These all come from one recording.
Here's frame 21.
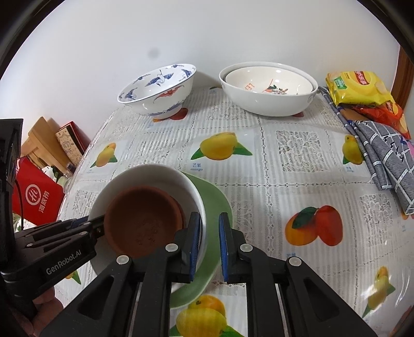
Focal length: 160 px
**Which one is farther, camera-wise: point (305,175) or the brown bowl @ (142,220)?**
Point (305,175)

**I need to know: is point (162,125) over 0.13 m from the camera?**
Yes

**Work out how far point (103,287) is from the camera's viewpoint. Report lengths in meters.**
0.047 m

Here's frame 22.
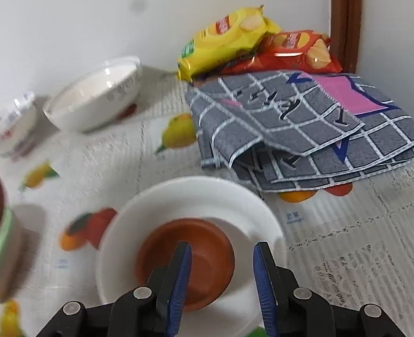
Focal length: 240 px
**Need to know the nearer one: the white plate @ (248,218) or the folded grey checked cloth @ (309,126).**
The white plate

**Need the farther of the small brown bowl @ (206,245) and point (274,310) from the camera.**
The small brown bowl @ (206,245)

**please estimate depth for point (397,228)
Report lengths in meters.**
0.168 m

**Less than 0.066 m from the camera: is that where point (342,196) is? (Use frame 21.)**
No

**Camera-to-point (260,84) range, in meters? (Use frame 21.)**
0.318 m

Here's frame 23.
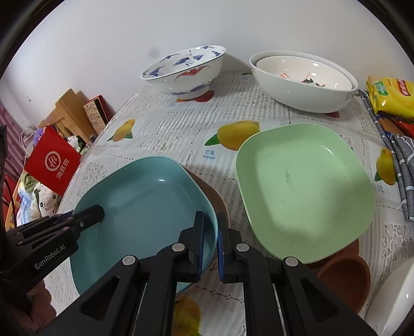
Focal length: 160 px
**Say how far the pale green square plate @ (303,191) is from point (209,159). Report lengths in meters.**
0.118 m

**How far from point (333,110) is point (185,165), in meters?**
0.230 m

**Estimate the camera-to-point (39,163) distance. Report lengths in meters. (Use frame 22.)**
0.347 m

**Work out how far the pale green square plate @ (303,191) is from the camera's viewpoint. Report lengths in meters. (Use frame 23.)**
0.151 m

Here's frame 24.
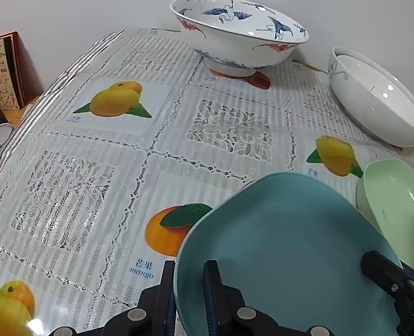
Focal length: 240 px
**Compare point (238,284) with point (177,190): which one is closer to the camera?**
Point (238,284)

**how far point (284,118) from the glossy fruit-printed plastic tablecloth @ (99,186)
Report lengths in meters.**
0.209 m

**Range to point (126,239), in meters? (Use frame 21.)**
0.120 m

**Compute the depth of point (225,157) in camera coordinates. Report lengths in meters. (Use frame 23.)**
0.195 m

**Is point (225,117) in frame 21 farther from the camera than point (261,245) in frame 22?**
Yes

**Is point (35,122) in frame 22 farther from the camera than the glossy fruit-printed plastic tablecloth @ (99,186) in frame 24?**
Yes

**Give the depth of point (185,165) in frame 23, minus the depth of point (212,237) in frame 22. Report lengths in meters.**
0.041 m

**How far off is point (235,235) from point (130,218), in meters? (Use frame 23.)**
0.117 m

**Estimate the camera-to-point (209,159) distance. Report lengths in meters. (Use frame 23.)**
0.199 m

